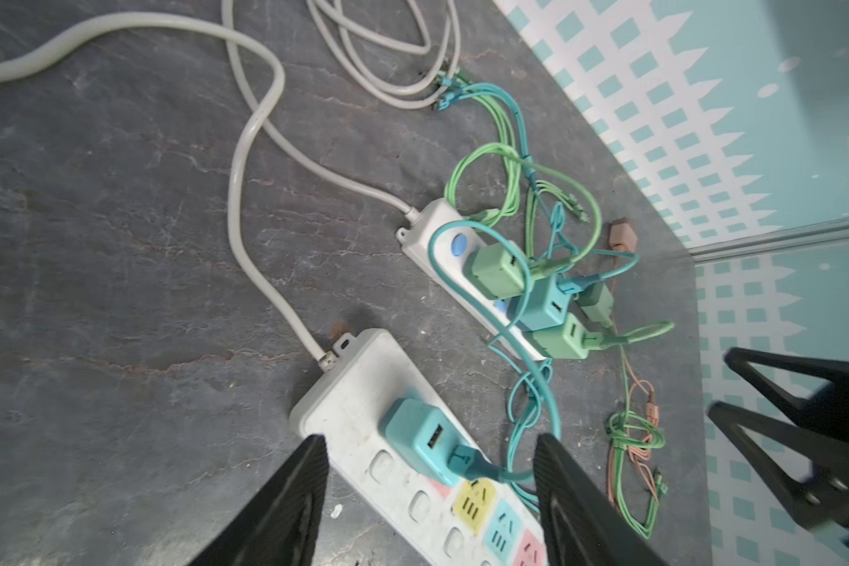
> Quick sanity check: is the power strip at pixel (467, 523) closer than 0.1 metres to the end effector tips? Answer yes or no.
no
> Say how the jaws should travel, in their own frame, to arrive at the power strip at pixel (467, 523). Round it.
The TCP reaches the power strip at pixel (467, 523) after a tool-frame translation of 1 inch to the right, 7 inches down and 3 inches forward.
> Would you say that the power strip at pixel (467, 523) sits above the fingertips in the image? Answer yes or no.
No.
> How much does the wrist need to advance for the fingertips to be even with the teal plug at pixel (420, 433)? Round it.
The teal plug at pixel (420, 433) is 2 inches ahead.
